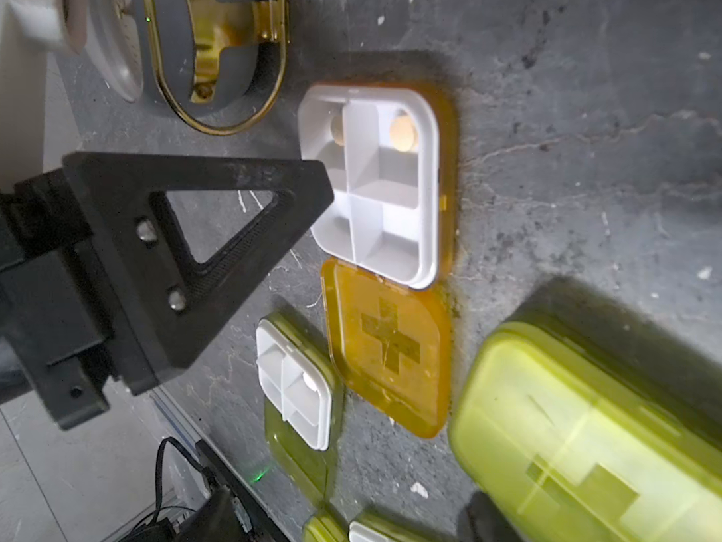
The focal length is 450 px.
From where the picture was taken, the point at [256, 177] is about 5.7 inches away.
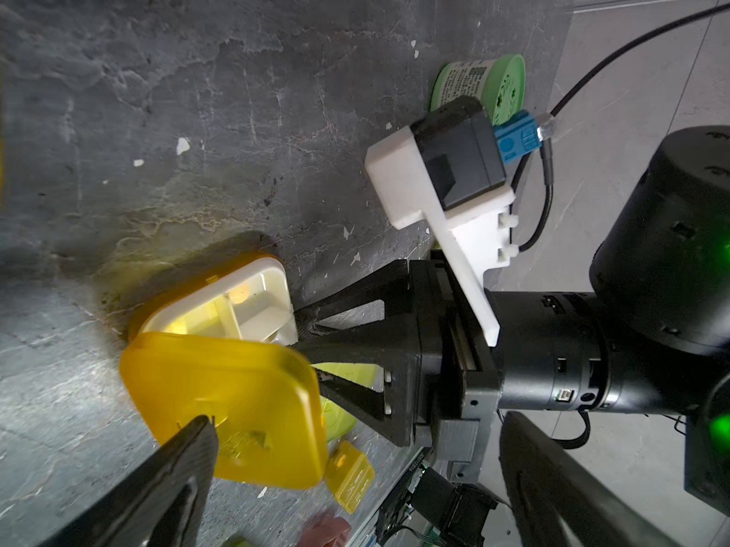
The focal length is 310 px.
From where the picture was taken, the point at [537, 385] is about 5.4 inches away.
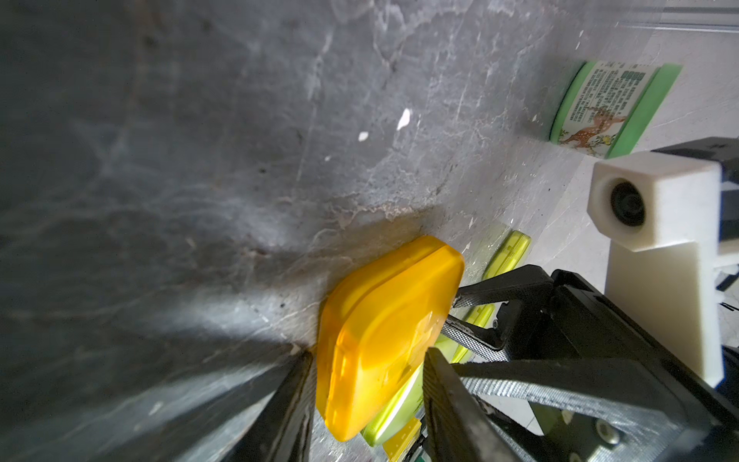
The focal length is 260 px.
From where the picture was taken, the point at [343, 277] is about 3.5 inches away.
